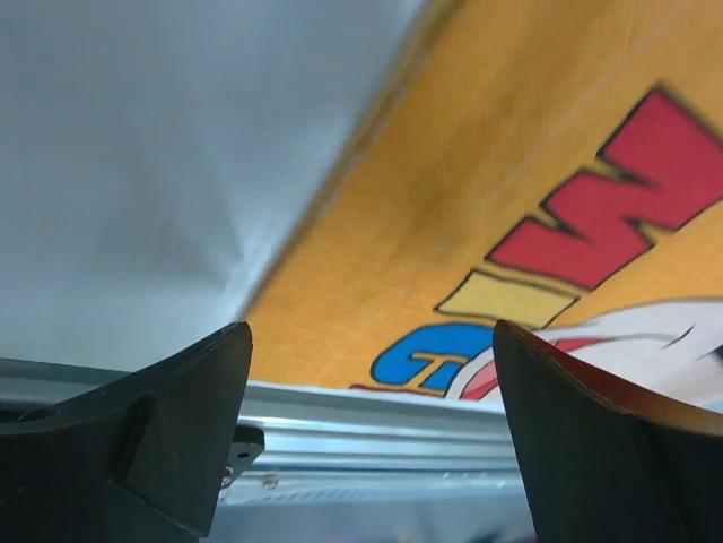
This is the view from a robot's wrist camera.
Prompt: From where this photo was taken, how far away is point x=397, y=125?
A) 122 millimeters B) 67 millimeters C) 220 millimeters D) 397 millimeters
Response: A

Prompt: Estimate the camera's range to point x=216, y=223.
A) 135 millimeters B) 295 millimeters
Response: A

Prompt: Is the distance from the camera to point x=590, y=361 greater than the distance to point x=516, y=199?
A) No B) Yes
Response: B

